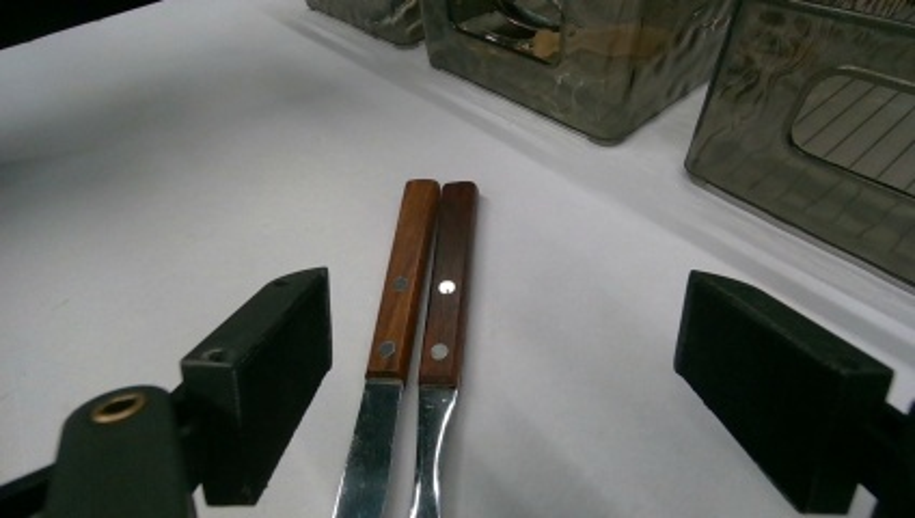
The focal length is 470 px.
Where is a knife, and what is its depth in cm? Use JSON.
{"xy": [361, 493], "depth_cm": 13.1}
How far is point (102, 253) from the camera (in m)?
0.222
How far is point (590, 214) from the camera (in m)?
0.201
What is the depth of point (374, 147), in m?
0.253
